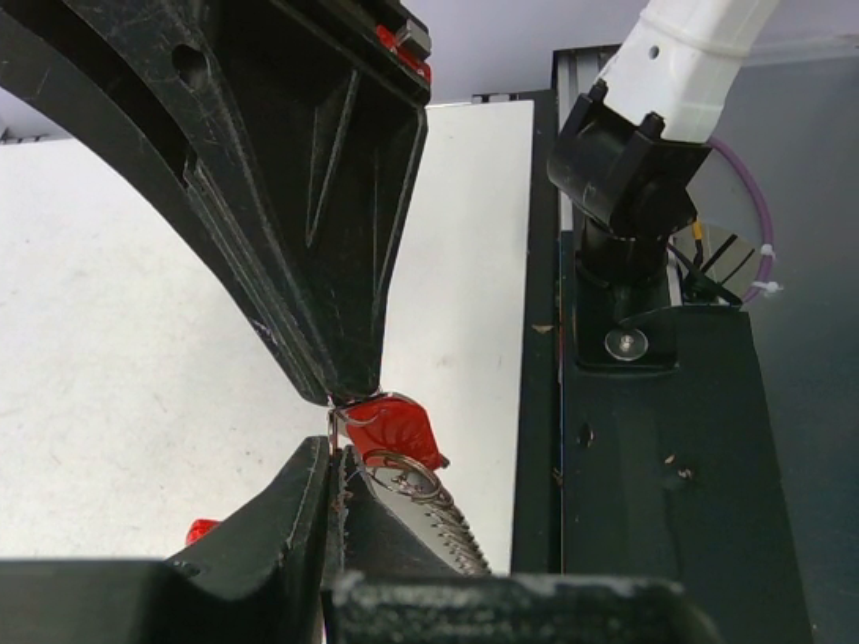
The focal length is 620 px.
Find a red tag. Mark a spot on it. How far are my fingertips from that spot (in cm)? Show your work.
Where the fingertips would meet: at (330, 456), depth ≈ 14.9 cm
Red tag: at (391, 424), depth ≈ 15.9 cm
Ahead = object depth − fingertip depth = 15.9 − 14.9 = 1.0 cm
Right of the fingertips ≈ 1.5 cm
Down from the fingertips ≈ -0.7 cm
Total distance = √(ahead² + right² + down²) = √(1.0² + 1.5² + (-0.7)²) = 1.9 cm
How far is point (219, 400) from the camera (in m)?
0.525
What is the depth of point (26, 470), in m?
0.532
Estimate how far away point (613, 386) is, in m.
0.455
